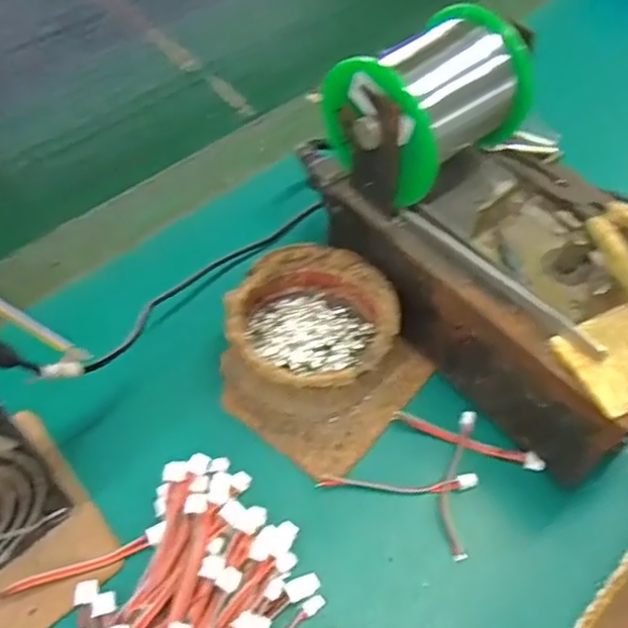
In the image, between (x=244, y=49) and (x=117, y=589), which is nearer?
(x=117, y=589)

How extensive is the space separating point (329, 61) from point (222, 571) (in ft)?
1.402

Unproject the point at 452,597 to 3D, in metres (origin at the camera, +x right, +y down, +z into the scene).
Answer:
(0.061, 0.125, 0.277)

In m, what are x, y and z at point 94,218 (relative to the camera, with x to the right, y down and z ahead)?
(-0.135, -0.059, 0.384)

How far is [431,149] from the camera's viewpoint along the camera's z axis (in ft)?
0.872

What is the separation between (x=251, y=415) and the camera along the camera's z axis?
12.44 inches

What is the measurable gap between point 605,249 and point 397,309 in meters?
0.097

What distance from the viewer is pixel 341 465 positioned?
305 millimetres

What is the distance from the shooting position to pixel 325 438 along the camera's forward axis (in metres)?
0.311

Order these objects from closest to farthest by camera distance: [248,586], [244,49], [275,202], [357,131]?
[248,586], [357,131], [275,202], [244,49]

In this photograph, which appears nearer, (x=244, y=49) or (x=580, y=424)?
(x=580, y=424)

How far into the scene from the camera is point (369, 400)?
1.069ft

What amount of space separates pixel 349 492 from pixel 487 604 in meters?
0.077

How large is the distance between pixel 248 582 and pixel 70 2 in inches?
19.19

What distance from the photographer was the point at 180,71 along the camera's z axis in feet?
1.598

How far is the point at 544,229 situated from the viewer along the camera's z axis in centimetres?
29.5

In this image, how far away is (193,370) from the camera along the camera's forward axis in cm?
33.8

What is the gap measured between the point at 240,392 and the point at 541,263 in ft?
0.528

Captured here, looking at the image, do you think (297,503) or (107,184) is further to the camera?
(107,184)

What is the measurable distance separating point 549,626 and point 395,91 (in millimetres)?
240

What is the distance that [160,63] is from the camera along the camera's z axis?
49.1cm

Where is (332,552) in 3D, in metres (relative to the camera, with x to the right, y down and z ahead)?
(0.008, 0.108, 0.281)

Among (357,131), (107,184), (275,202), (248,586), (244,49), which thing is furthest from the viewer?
(244,49)
